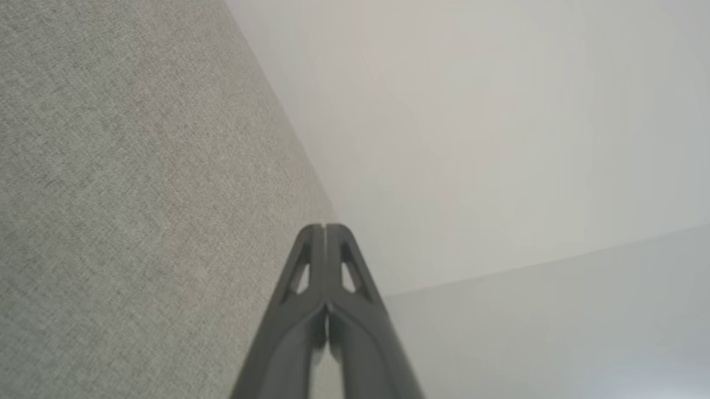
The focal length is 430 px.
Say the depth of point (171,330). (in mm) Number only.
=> 196
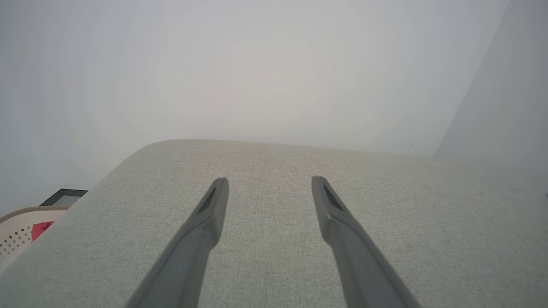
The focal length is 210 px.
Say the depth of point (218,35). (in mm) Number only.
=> 557
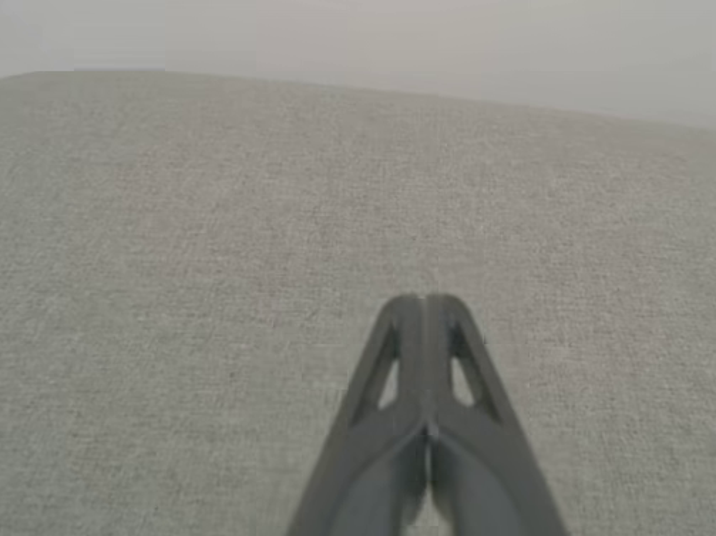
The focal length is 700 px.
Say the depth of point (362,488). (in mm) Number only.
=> 72
